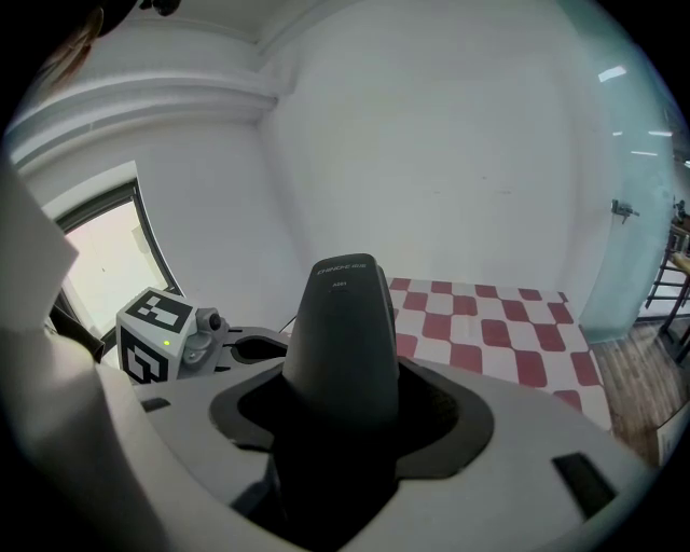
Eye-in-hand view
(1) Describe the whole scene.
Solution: A wide fisheye view shows a room with plain white walls, a window on the left and a glass panel on the right above a wood-look floor. A table with a checkered covering stands against the wall. In the foreground are pale gripper parts, a dark rounded device and a white block with black square markers.
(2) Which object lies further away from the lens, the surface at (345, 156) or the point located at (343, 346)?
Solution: The surface at (345, 156).
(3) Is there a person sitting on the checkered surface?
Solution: No, nobody is there.
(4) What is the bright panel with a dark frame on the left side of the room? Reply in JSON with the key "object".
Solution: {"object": "window"}
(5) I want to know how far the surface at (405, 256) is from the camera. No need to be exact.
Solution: ~108 cm.
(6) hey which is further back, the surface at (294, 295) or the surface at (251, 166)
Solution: The surface at (294, 295).
